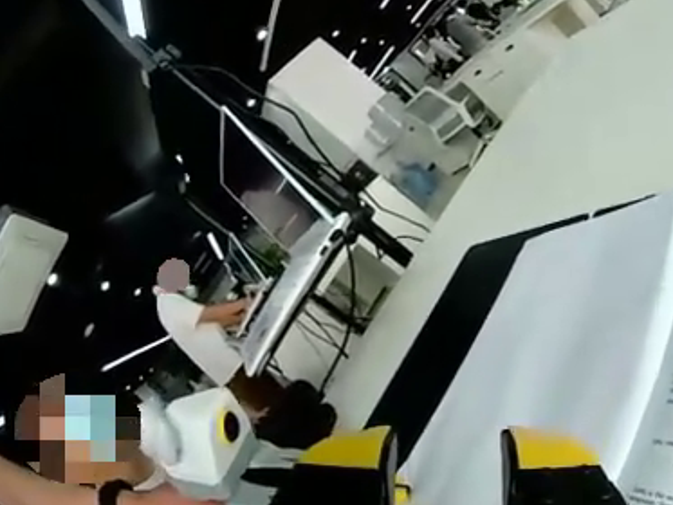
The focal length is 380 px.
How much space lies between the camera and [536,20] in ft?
6.46

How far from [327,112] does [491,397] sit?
448.1cm

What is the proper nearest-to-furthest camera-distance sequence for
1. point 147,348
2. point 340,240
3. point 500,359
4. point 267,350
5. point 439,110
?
point 500,359 < point 267,350 < point 340,240 < point 439,110 < point 147,348

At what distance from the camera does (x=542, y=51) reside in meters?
1.95

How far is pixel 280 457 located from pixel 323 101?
179.01 inches

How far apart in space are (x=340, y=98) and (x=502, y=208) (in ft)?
14.37

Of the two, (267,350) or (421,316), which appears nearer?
(421,316)

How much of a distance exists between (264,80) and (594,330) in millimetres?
5116

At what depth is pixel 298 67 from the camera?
4474 mm

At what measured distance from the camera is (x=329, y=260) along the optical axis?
557 mm

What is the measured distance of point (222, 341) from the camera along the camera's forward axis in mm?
2203

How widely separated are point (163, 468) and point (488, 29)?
192.44 inches

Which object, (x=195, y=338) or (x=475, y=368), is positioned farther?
(x=195, y=338)

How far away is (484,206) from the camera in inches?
19.08

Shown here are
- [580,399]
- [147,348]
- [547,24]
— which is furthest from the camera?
[147,348]

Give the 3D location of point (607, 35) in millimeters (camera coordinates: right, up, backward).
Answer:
(496, 453, -521)

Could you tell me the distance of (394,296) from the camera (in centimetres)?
56.9

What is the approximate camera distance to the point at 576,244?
25.0 cm

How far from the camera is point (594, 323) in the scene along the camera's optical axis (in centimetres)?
18.2

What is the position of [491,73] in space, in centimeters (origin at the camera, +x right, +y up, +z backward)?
(105.2, 133.8, -239.0)

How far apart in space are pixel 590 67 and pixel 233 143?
607mm

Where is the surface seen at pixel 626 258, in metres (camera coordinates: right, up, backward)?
(0.177, -0.002, -0.185)
